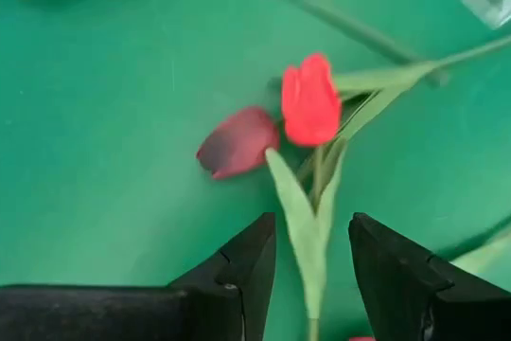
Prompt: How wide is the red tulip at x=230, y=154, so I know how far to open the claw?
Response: 30 millimeters

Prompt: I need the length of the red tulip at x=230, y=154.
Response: 44 millimeters

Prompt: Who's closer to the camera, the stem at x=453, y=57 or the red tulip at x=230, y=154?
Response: the red tulip

